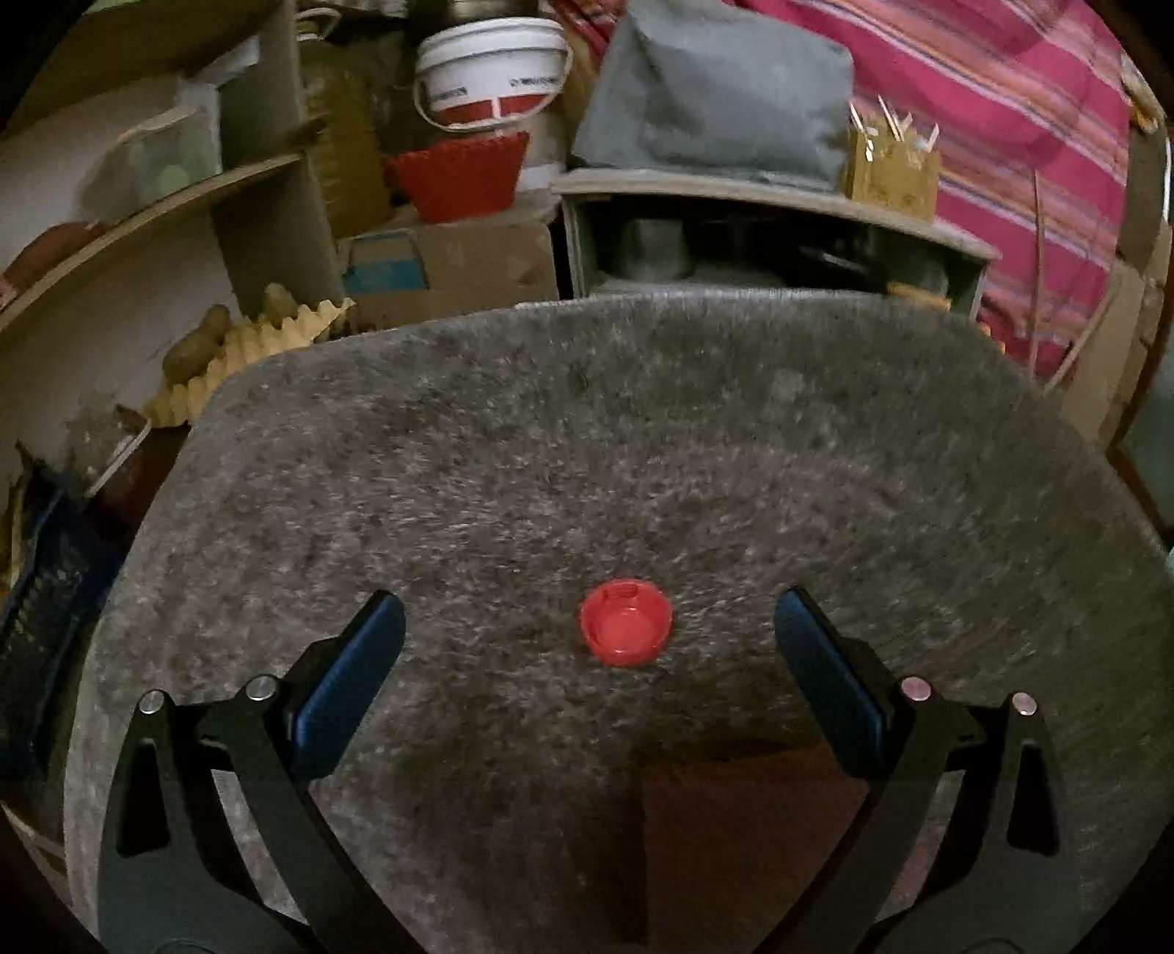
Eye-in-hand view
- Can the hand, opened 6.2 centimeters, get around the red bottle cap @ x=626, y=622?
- Yes
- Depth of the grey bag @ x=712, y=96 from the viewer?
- 52.0 centimeters
